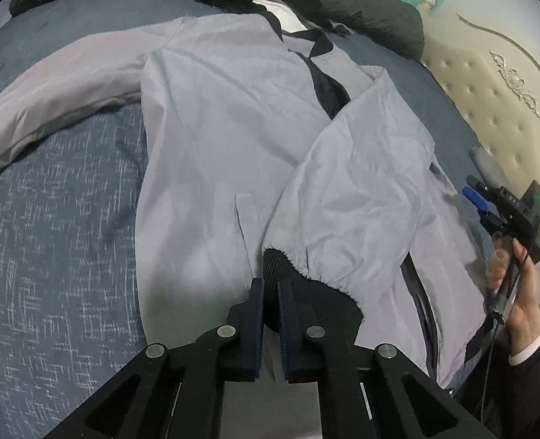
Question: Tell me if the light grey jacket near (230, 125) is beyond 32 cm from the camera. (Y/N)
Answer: N

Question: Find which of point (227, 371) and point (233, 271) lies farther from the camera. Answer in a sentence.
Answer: Checking point (227, 371) against point (233, 271), the farther from the camera turns out to be point (233, 271).

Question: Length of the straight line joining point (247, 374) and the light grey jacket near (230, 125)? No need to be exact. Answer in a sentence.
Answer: Between point (247, 374) and the light grey jacket near (230, 125), the distance is 17 cm.

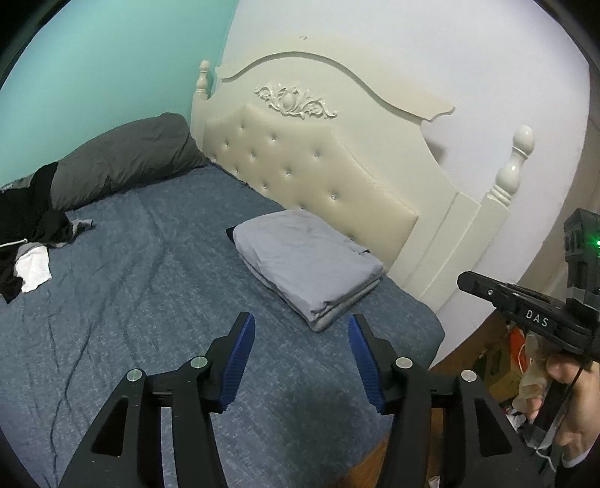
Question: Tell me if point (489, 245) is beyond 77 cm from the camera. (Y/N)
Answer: N

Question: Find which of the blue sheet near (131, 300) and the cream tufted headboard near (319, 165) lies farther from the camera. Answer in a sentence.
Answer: Checking the blue sheet near (131, 300) against the cream tufted headboard near (319, 165), the farther from the camera turns out to be the cream tufted headboard.

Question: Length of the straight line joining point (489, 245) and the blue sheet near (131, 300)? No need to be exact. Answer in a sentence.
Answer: Between point (489, 245) and the blue sheet near (131, 300), the distance is 89 cm.

